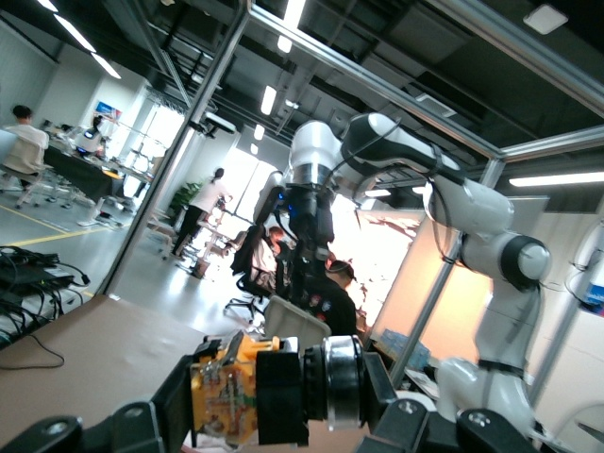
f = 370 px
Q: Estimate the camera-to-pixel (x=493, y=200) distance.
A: 74.5 cm
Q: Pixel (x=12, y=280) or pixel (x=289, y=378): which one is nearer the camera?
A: pixel (x=289, y=378)
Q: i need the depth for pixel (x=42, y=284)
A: 109.5 cm
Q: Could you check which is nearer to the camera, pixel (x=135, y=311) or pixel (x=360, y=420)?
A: pixel (x=360, y=420)
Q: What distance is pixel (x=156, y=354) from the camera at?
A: 109.2 cm
